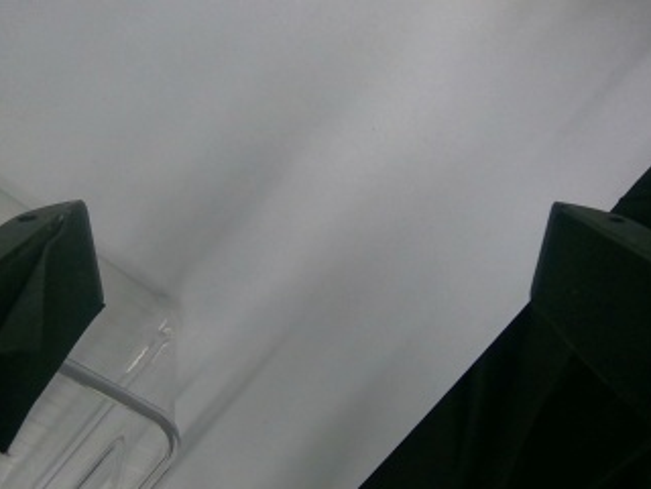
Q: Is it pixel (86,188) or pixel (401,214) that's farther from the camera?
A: Pixel (401,214)
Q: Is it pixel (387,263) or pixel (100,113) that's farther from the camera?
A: Pixel (387,263)
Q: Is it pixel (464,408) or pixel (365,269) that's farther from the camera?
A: Pixel (464,408)
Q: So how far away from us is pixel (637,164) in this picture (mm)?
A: Roughly 223 mm
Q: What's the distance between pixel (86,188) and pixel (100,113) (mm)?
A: Roughly 27 mm
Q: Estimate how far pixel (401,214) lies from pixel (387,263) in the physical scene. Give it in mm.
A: Roughly 22 mm
